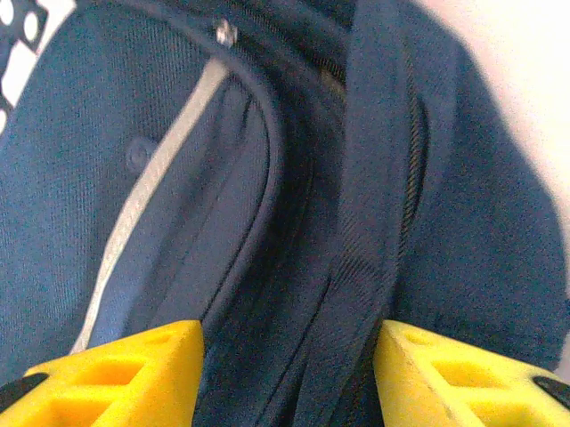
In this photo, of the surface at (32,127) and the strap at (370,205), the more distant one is the surface at (32,127).
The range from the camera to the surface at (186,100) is 12.9 cm.
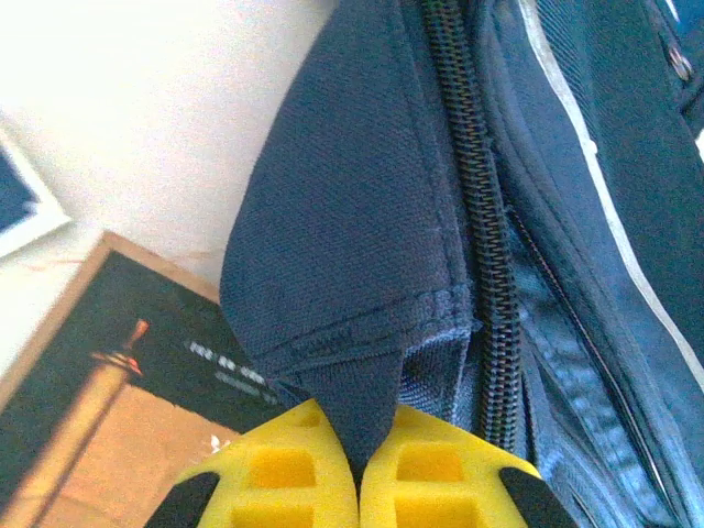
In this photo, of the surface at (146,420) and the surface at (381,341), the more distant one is the surface at (146,420).
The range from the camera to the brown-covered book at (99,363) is 15.7 cm.
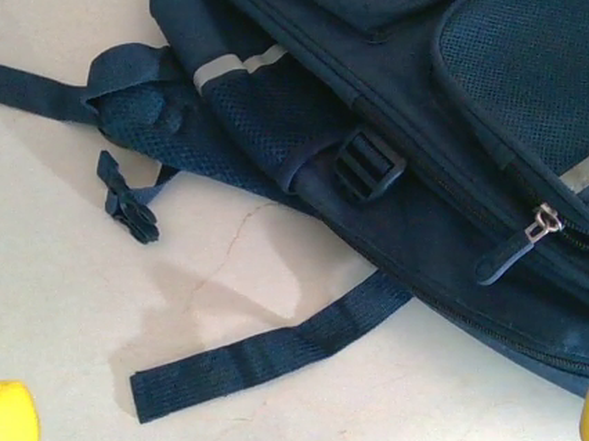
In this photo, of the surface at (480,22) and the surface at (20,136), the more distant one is the surface at (20,136).
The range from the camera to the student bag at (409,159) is 25.7 cm.
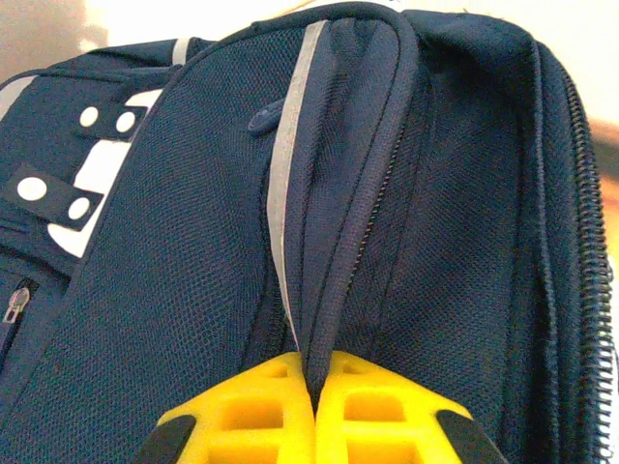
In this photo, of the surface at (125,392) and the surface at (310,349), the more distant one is the surface at (125,392).
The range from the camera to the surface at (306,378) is 7.7 cm.
